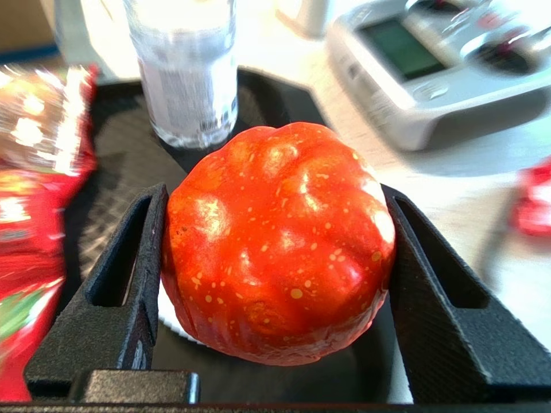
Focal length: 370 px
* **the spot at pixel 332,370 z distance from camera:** 0.217 m.
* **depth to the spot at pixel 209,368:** 0.208 m.
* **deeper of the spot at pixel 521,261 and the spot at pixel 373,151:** The spot at pixel 373,151.
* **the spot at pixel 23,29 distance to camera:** 0.315 m.
